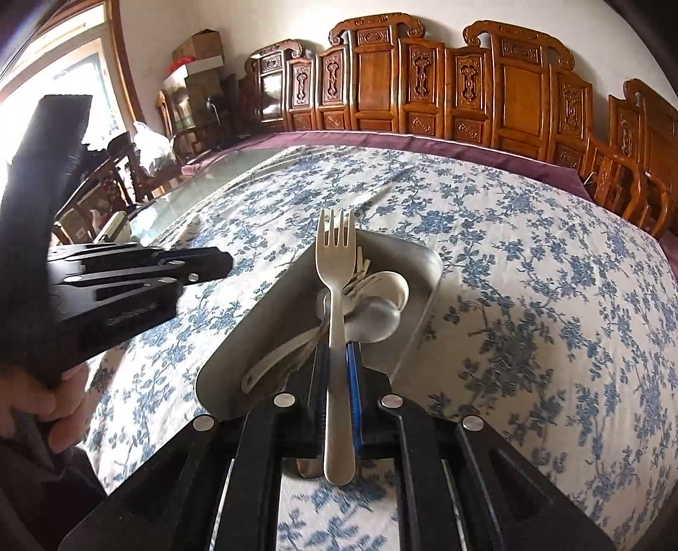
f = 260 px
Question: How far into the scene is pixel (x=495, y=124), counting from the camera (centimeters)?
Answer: 80.4

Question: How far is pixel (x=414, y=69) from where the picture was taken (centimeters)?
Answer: 85.0

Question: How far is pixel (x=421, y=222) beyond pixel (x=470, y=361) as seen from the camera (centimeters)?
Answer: 14.2

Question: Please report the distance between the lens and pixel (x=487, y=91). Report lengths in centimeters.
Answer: 73.6

